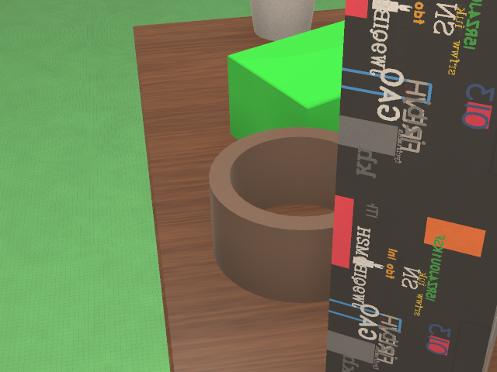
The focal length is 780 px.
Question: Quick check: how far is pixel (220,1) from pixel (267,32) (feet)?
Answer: 5.9 feet.

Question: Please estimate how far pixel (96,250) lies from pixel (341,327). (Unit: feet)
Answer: 3.9 feet.

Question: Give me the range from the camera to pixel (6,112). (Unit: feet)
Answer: 6.1 feet.

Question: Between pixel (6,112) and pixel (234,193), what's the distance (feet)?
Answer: 5.2 feet.

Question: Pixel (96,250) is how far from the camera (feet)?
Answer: 4.7 feet.

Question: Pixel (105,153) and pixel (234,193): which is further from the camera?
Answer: Pixel (105,153).

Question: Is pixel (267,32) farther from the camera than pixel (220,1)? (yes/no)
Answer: No.

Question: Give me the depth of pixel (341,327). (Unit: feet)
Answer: 0.9 feet.

